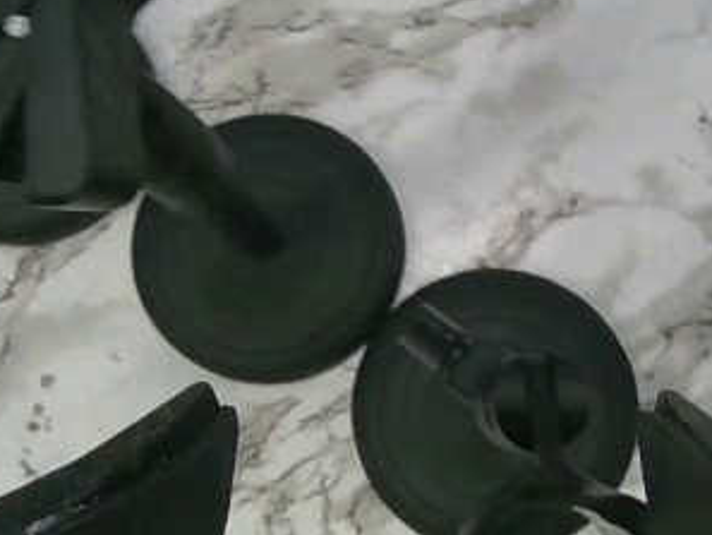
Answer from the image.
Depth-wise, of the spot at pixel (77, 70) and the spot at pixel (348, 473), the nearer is the spot at pixel (77, 70).
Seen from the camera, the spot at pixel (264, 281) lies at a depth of 14.8 in.
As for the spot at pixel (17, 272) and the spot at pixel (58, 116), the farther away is the spot at pixel (17, 272).
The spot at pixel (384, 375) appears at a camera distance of 14.5 in.
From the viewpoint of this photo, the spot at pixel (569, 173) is 15.2 in away.
